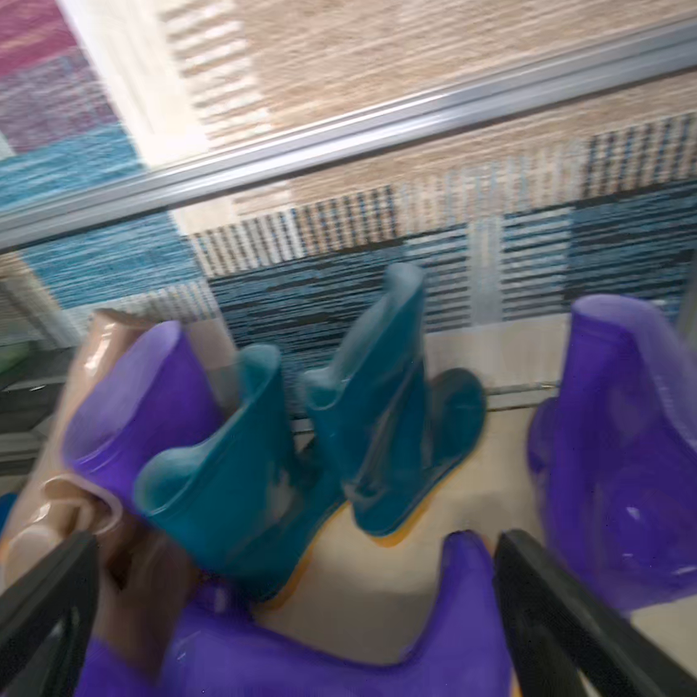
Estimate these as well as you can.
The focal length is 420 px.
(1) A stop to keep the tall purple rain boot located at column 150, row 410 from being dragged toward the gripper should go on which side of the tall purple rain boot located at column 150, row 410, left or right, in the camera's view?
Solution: right
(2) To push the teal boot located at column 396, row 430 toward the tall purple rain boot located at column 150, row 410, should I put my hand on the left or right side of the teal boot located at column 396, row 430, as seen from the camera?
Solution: right
